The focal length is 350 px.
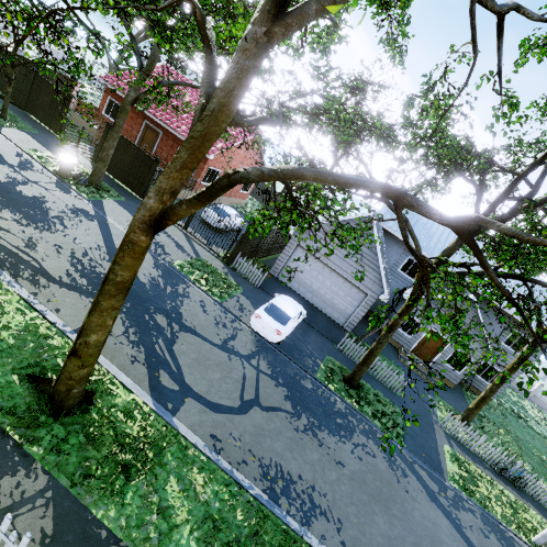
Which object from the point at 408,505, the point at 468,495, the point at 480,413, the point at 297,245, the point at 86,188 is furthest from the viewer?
the point at 480,413

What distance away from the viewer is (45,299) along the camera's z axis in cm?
1027

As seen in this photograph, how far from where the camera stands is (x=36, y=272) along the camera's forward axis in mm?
11012

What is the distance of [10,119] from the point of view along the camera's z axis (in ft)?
68.6

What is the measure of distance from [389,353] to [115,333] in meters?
17.6

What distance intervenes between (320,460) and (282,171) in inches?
359

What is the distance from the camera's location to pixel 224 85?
5320 millimetres

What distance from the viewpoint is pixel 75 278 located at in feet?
38.8

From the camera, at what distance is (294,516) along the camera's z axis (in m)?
8.39

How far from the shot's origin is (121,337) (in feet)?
34.6

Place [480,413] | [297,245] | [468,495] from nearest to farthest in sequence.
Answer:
[468,495], [297,245], [480,413]

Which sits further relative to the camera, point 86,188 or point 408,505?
point 86,188

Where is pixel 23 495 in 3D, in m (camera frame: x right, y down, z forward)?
(-4.21, 3.77, 5.77)

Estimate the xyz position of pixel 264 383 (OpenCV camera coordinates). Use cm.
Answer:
(-33, 403, 1249)

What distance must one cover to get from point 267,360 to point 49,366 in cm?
772

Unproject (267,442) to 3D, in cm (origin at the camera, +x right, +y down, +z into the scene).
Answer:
(-17, 501, 1007)

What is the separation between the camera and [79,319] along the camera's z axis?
10.3 metres

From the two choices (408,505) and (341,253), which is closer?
(408,505)

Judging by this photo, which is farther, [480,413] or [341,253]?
[480,413]

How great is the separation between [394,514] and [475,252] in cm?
941

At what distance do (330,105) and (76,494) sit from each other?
10167 millimetres

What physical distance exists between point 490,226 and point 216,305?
40.5 feet

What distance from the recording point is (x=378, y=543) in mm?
9034
